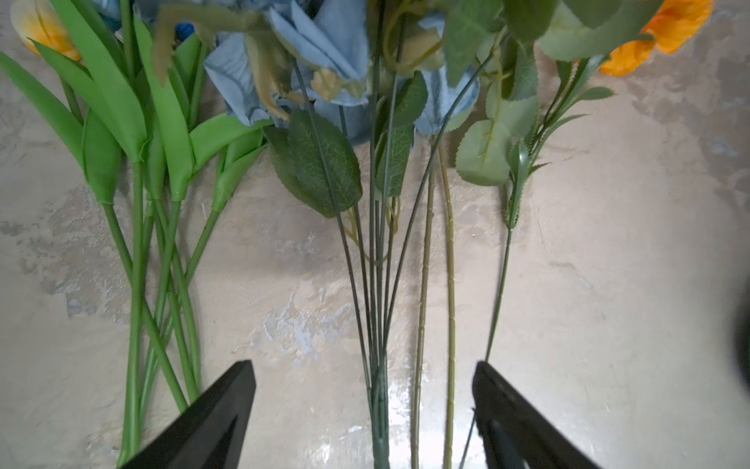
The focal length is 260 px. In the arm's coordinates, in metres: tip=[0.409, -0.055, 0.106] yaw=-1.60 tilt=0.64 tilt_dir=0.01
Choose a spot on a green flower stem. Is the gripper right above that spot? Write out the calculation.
Green flower stem: pixel (431, 186)
Going straight down, the gripper lands at: (361, 328)
Gap right in the image ≈ 0.051 m
Gap up in the image ≈ 0.095 m
Image right, in the arm's axes = (cos(yaw), sin(yaw)) = (cos(-1.60), sin(-1.60)) = (-0.029, -1.000)
Image up, in the arm's axes = (-sin(yaw), cos(yaw)) = (1.000, -0.029)
Move = gap right × image right + gap up × image up = 0.051 × (-0.029, -1.000) + 0.095 × (1.000, -0.029) = (0.094, -0.054) m
Target = tip + move = (0.409, -0.055) + (0.094, -0.054) = (0.503, -0.109) m
Distance to move = √(0.094² + (-0.054)²) = 0.108 m
Lined up (within 0.02 m)? 0.108 ≥ 0.02, so no
